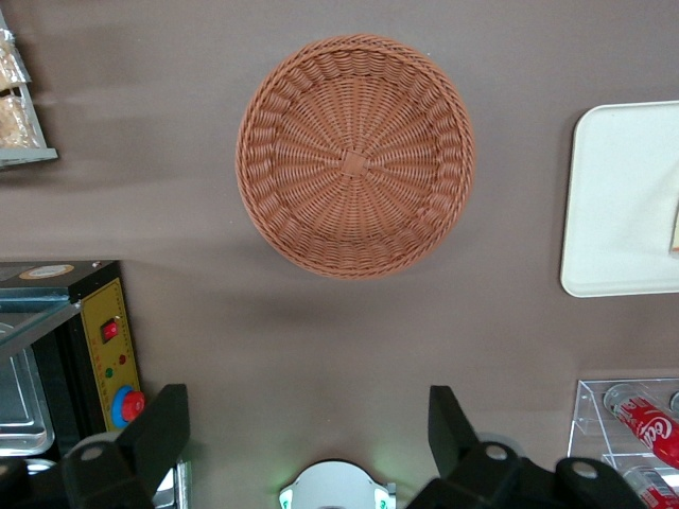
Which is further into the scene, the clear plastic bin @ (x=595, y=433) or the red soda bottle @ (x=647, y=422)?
The clear plastic bin
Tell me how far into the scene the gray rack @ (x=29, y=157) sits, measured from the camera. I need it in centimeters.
51.6 cm
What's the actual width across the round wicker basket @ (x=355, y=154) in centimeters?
28.8 cm
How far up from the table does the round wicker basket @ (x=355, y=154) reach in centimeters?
5.9 cm
